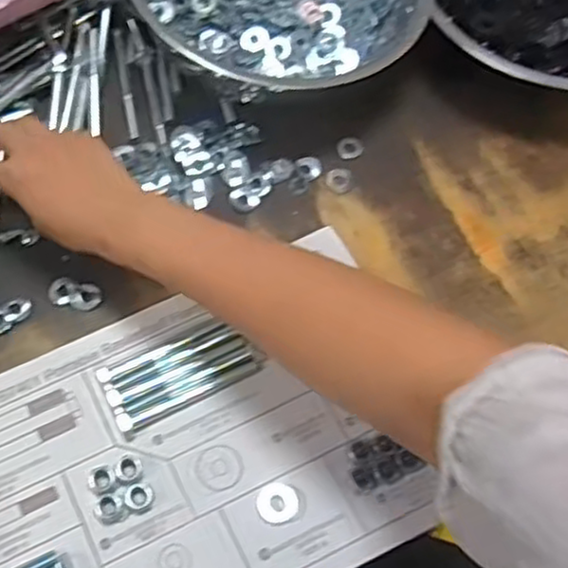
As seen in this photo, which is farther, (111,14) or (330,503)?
(111,14)

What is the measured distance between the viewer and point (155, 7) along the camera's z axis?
0.580 m

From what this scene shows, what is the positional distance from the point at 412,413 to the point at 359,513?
0.478 ft

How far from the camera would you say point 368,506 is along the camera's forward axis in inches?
19.37

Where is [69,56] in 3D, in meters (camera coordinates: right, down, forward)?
(-0.184, -0.194, 0.590)

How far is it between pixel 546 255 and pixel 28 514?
43.2cm

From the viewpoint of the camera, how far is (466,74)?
652 millimetres

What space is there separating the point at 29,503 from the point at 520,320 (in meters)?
0.381

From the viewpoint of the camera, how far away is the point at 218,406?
0.513 m

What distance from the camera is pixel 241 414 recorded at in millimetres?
512

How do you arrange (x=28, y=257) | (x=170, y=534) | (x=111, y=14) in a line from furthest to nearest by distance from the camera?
1. (x=111, y=14)
2. (x=28, y=257)
3. (x=170, y=534)

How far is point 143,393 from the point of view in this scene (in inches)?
20.02

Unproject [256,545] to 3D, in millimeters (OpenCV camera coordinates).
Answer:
(-20, 174, 474)

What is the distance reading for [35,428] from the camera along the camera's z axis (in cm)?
48.7

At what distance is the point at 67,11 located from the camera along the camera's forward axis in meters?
0.611

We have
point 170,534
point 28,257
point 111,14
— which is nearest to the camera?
point 170,534

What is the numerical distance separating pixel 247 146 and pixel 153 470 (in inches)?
11.09

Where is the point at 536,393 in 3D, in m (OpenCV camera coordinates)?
(0.106, 0.048, 0.332)

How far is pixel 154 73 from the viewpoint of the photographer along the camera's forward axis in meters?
0.617

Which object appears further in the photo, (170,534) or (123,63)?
(123,63)

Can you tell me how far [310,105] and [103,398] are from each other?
298mm

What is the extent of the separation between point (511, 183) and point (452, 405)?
1.054ft
